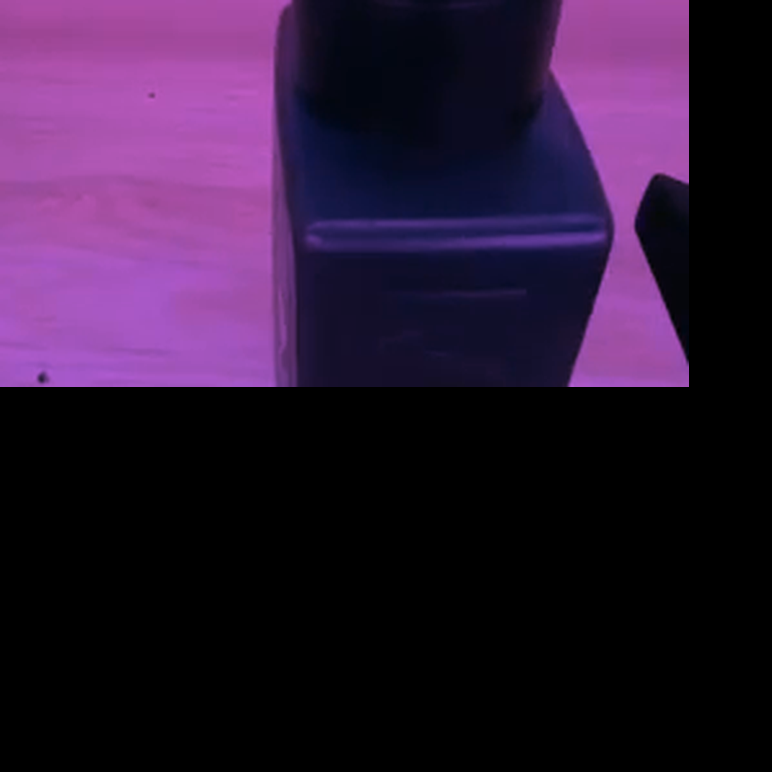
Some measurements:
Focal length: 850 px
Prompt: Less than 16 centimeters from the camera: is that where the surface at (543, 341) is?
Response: Yep

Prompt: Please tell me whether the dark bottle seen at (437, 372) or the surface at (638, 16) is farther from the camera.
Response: The surface at (638, 16)

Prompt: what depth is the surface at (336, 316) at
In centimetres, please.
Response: 8.7 centimeters

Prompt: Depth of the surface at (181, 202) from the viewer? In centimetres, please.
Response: 24.3 centimeters

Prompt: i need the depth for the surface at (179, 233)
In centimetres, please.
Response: 23.3 centimeters

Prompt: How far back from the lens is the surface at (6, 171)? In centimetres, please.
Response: 25.5 centimeters

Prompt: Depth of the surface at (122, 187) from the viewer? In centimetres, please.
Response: 25.1 centimeters

